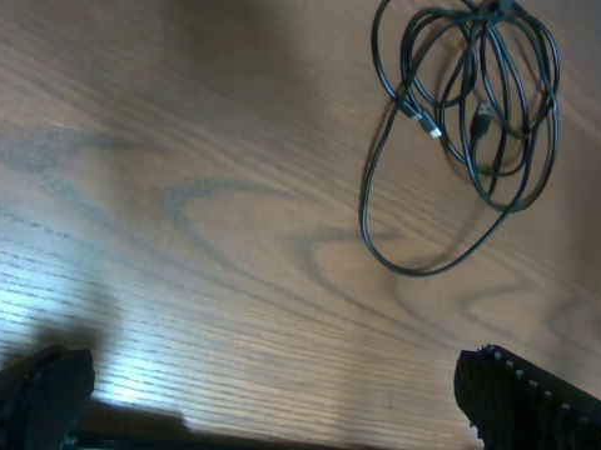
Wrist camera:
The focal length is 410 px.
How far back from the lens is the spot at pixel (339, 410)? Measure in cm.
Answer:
36 cm.
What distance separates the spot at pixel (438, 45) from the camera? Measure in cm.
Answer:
38 cm.
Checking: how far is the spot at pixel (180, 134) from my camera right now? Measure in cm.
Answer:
29 cm.
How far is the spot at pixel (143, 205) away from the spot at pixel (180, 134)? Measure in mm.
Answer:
57 mm.
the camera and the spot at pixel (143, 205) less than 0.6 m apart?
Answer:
Yes.
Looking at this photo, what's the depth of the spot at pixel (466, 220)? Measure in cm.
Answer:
41 cm.
